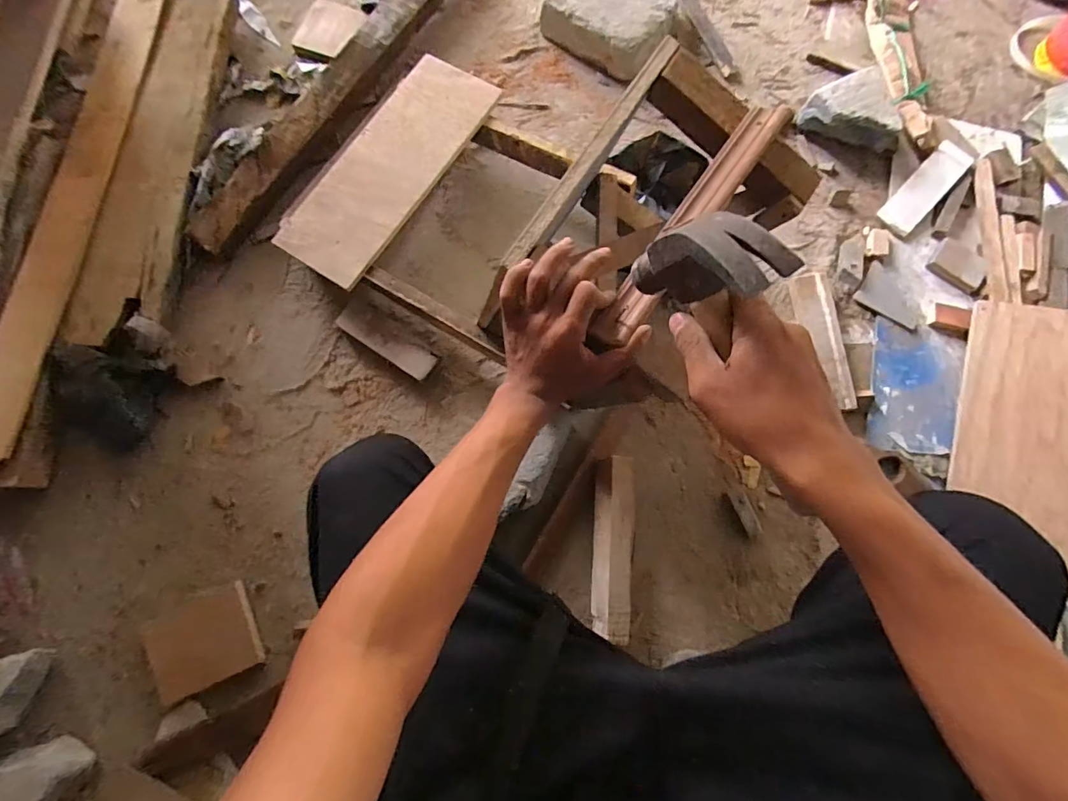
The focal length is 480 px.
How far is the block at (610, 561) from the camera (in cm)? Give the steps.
Opposite edges: (616, 455), (609, 640)
Real size ≈ 25.4 cm
Size in the image = √((616 - 609)² + (640 - 455)²) = 185 px
Distance from the camera = focal length · real size / size in the image = 480 · 25.4 / 185 = 65.9 cm
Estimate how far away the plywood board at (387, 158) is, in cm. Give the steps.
Opposite edges: (467, 72), (309, 268)
Real size ≈ 39.1 cm
Size in the image = √((467 - 309)² + (268 - 72)²) = 252 px
Distance from the camera = focal length · real size / size in the image = 480 · 39.1 / 252 = 74.5 cm
